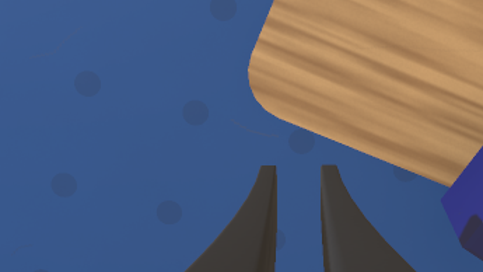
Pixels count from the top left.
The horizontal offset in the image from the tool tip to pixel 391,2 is 31 millimeters right.
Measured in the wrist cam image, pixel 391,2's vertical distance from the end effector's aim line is 33 millimeters up.
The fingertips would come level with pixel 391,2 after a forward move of 81 millimeters.
